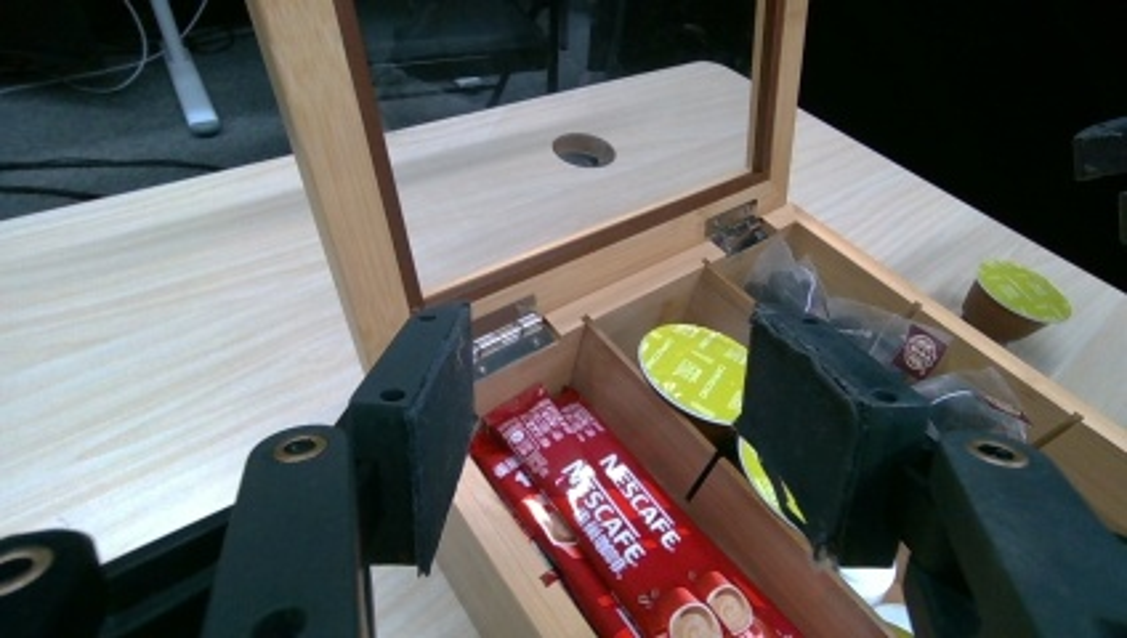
**Question:** Is there more horizontal room between the hinge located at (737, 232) and the left edge of the photo than between it and the right edge?
**Answer:** Yes

**Question:** Which vertical edge of the frame is not the closest one to the hinge, left or right?
**Answer:** Left

